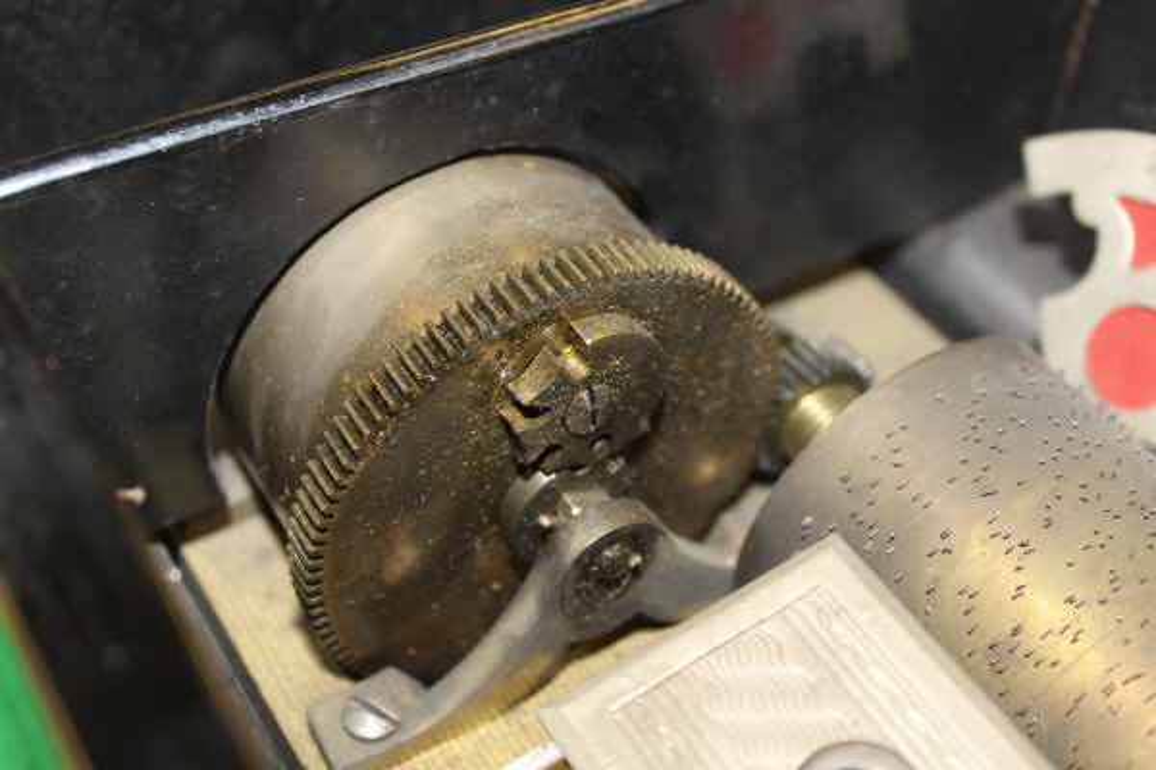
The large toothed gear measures 6.8 cm across.
